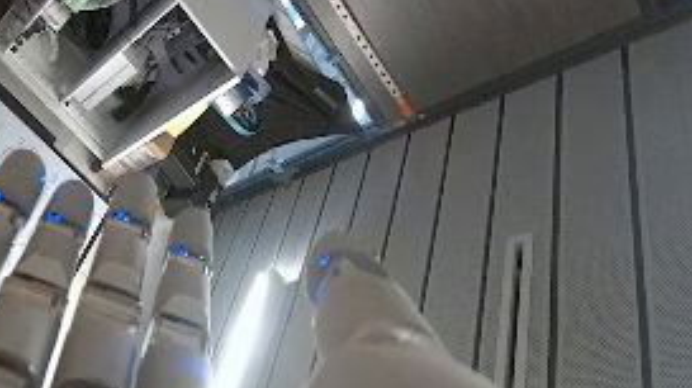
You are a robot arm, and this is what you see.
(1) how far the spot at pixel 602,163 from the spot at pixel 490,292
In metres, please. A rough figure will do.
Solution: around 0.5m
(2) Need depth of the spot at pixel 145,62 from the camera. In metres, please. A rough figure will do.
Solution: around 2.4m
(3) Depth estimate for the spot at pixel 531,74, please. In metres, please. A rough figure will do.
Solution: around 2.6m
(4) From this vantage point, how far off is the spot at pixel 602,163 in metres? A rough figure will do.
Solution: around 2.1m
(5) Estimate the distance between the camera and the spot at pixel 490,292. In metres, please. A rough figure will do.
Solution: around 2.0m
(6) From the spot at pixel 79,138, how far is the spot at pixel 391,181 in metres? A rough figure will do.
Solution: around 1.4m
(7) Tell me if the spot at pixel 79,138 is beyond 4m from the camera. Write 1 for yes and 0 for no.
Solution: 0
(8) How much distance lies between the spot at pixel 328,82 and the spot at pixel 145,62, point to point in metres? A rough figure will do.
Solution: around 0.8m
